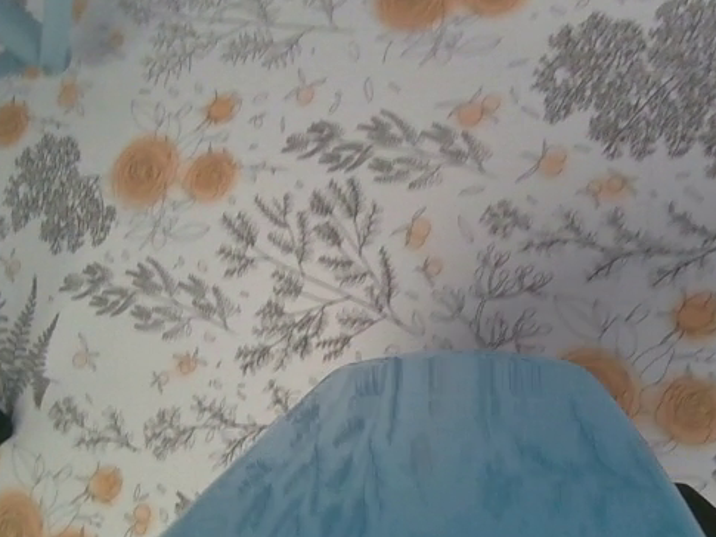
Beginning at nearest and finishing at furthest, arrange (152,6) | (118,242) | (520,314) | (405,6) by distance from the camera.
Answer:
(520,314) < (405,6) < (118,242) < (152,6)

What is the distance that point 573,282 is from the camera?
0.264 m

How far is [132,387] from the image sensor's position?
329 millimetres

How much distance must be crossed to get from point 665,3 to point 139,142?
27.8cm

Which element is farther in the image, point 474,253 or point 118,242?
point 118,242

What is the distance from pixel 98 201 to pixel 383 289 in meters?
0.174

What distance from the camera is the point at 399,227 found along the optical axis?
11.81 inches

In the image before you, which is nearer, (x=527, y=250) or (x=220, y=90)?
(x=527, y=250)

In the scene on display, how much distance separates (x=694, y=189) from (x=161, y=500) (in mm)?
281

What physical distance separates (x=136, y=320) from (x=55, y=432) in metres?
0.070

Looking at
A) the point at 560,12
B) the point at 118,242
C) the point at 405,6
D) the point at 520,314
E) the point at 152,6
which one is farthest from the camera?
the point at 152,6

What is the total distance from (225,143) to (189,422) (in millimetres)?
144

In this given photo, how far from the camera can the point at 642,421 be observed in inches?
9.44

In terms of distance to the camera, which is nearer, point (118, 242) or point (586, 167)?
point (586, 167)

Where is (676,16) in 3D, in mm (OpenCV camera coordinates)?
(145, -115, 279)

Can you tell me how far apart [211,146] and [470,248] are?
0.500ft

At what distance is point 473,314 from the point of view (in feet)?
0.907

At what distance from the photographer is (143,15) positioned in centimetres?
39.2

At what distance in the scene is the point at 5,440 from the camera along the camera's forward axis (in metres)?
0.343

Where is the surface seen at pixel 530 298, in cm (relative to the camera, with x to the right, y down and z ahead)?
(7.5, 1.3, 26.9)

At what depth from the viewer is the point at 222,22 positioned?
370 mm

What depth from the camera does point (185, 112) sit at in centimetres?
36.2

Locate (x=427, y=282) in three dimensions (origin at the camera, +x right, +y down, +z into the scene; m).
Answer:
(0.032, 0.006, 0.288)
